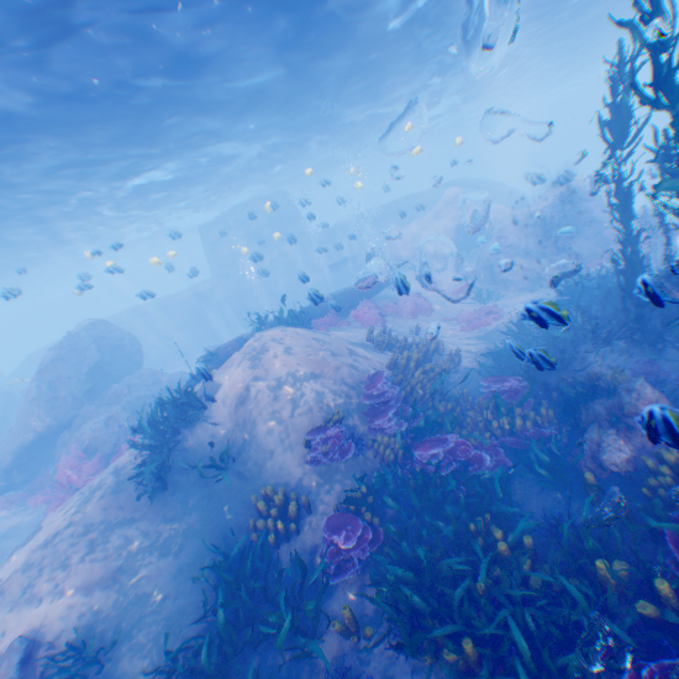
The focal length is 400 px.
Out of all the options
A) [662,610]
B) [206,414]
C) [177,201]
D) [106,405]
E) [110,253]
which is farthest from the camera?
[110,253]

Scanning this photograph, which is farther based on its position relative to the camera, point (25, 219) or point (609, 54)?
point (609, 54)

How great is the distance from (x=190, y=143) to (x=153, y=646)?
21543mm

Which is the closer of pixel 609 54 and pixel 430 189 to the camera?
pixel 430 189

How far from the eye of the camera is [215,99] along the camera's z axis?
657 inches

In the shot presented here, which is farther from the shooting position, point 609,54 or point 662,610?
point 609,54

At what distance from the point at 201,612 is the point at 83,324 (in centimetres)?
2171

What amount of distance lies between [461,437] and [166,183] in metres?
26.1

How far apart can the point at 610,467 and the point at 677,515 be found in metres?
1.42

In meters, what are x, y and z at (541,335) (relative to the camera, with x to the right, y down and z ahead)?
(6.43, -0.13, 12.79)

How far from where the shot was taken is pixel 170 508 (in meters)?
9.22

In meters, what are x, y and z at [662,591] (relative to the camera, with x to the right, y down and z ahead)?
(3.88, 3.05, 4.84)

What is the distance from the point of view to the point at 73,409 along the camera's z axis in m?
17.6

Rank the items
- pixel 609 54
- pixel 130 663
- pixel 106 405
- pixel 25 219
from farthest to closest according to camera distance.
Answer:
pixel 609 54, pixel 25 219, pixel 106 405, pixel 130 663

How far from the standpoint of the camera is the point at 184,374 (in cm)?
2196

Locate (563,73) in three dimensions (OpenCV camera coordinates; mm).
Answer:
(22480, -26774, 40504)

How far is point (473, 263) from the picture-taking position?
25.0m

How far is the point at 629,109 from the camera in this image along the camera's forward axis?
8244mm

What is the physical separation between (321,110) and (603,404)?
2224 centimetres

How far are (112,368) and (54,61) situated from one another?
14.9m

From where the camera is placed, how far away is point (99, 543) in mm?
8519

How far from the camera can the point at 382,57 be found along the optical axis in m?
19.0

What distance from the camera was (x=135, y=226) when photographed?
36.9 meters
